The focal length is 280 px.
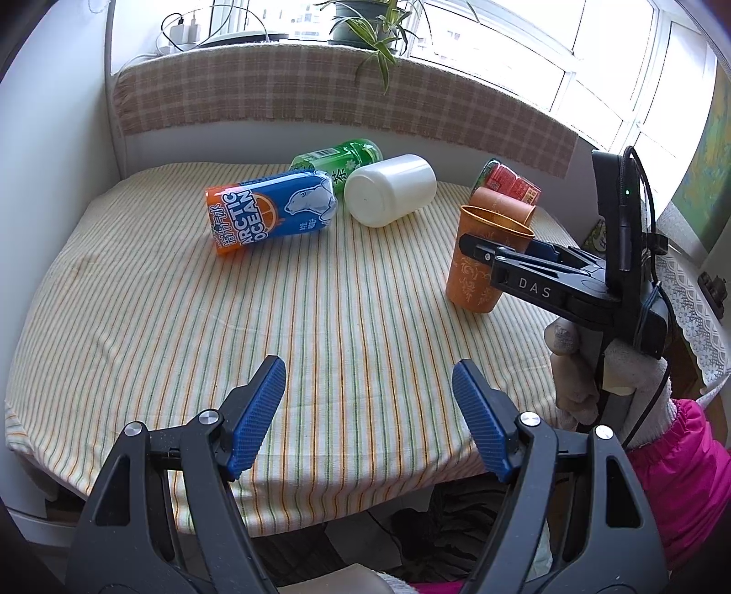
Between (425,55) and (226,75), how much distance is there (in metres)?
1.00

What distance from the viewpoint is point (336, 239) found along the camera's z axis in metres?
0.29

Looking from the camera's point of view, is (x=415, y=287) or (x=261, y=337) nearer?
(x=261, y=337)

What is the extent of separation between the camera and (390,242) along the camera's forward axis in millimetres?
312

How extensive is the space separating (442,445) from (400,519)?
623 millimetres

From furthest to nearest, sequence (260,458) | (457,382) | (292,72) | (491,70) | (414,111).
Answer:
1. (491,70)
2. (414,111)
3. (292,72)
4. (260,458)
5. (457,382)

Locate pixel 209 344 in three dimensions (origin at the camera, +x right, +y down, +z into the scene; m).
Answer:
(-0.120, 0.041, 0.189)

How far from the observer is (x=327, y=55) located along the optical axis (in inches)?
12.14

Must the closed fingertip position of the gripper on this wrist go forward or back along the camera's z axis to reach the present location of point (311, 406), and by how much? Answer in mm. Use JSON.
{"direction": "forward", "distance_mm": 47}

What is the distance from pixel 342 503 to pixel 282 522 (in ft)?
0.14

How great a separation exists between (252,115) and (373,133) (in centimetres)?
20.4

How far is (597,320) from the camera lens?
0.11 meters

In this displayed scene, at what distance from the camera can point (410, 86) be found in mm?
360

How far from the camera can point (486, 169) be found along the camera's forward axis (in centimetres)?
36.8

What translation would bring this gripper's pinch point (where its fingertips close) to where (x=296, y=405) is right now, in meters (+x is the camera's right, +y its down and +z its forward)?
(-0.047, 0.042, 0.045)

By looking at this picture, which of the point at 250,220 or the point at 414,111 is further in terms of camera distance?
the point at 414,111

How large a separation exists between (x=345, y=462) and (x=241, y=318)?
134 millimetres

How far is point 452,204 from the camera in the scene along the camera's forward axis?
0.41 m

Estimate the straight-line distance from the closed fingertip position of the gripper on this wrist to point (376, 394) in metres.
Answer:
0.07

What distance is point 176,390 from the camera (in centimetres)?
15.8

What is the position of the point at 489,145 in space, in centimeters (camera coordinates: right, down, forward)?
(23.6, -28.0, 45.6)

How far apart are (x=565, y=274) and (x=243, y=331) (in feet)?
0.75

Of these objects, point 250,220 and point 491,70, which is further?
point 491,70

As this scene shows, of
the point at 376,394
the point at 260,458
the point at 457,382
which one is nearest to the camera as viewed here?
the point at 457,382

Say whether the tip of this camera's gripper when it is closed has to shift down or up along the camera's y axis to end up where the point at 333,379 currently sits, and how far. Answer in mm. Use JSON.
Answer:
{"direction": "down", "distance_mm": 28}

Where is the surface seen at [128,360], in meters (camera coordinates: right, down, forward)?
(-0.187, 0.054, 0.158)

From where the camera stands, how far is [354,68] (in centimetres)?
33.0
